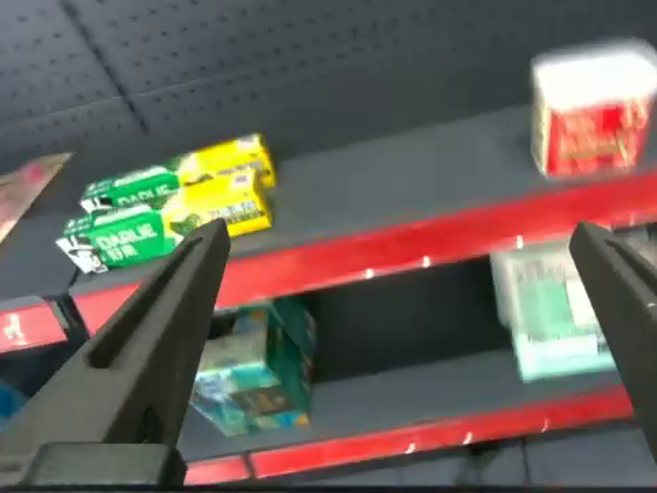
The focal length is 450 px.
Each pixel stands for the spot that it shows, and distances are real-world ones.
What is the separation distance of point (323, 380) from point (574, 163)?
52.9 cm

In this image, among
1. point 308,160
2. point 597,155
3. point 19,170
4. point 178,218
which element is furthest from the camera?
point 19,170

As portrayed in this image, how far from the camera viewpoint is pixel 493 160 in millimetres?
397

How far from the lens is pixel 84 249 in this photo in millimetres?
417

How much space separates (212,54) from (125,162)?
0.171 m

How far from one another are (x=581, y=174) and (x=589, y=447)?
0.813 m

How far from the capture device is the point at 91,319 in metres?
0.428

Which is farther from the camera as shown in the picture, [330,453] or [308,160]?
[330,453]

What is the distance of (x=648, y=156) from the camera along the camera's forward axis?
33.7 centimetres

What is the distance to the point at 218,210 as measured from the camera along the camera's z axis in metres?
0.397

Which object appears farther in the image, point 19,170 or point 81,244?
point 19,170

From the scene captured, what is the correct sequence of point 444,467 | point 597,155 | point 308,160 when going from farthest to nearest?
point 444,467 > point 308,160 > point 597,155

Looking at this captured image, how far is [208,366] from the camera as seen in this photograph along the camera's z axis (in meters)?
0.583

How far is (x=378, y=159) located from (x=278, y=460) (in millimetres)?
487

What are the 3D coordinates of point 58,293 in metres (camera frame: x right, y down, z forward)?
(-0.241, 0.043, 0.425)

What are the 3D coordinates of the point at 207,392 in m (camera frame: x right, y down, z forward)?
(-0.157, 0.194, 0.606)

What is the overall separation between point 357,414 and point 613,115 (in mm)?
535

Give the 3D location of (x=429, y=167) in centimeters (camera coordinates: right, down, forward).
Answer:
(9.6, -7.3, 41.2)

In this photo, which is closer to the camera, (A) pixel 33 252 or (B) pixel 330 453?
(A) pixel 33 252

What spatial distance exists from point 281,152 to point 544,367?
1.583 feet

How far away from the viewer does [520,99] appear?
0.456m

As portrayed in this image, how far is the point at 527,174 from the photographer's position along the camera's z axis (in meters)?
0.371

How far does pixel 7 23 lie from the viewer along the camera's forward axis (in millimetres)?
553
